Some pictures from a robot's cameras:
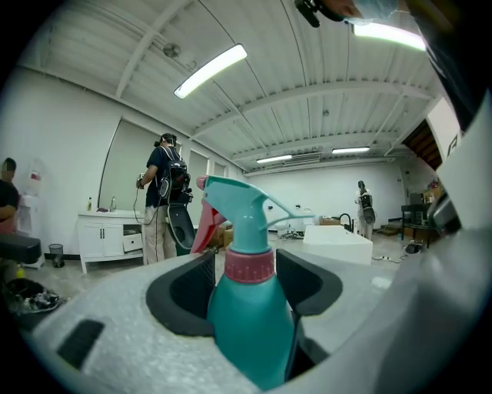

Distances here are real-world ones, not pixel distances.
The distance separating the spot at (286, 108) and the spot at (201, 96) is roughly 1.67m.
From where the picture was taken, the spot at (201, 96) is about 1.69m away.
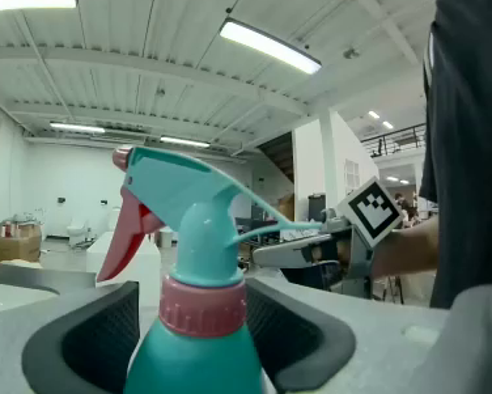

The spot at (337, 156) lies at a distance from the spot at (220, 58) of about 2.24m.
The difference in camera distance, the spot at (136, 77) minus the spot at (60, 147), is -1.05m.
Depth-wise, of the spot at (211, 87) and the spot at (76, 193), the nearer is the spot at (211, 87).
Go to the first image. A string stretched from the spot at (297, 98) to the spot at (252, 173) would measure 3.47m.
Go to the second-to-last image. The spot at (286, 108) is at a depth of 1.98m.
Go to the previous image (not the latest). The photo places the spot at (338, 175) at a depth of 3.54m.
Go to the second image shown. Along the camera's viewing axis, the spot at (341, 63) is 2.34m out.
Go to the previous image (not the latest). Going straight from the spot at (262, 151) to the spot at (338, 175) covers 2.86m.
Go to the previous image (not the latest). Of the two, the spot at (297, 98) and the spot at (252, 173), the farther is the spot at (252, 173).
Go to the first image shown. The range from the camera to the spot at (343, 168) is 3.44m.
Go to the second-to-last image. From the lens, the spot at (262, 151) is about 3.60m away.
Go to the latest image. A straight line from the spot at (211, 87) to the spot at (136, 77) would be 1.15m long.
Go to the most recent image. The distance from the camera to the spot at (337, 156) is 3.08m.
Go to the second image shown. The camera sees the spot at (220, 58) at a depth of 2.19m.
